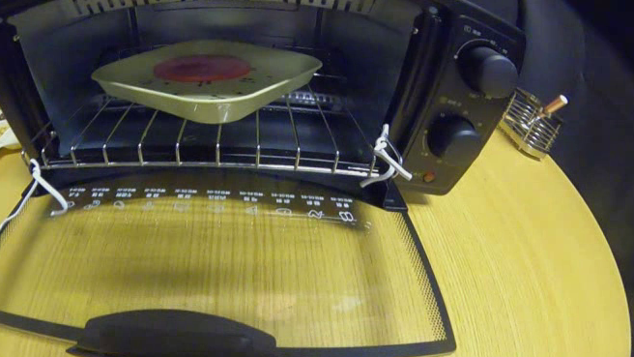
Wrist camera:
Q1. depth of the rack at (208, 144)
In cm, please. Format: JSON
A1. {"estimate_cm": 20.8}

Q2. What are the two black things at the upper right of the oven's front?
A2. control knobs

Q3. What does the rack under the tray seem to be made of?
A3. It seems to be made of metal wire.

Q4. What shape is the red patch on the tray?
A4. The red patch looks round.

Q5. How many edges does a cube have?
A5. twelve edges

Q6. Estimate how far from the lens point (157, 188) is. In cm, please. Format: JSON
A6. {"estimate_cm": 20.6}

